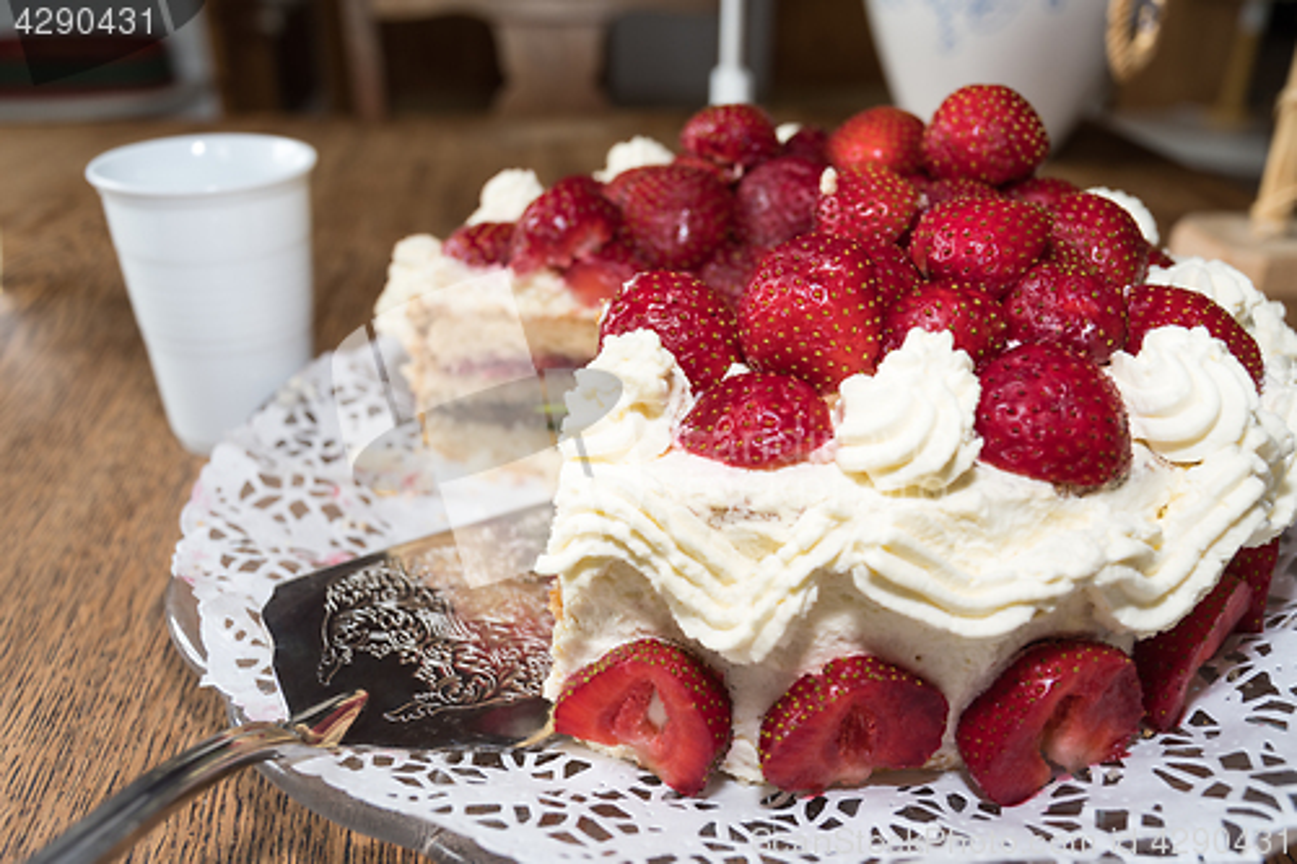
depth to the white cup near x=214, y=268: 40.2 cm.
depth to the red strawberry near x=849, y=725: 29.6 cm.
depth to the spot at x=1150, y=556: 29.3 cm.
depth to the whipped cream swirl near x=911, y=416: 29.1 cm.
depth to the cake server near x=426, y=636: 33.0 cm.
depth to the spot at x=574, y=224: 39.4 cm.
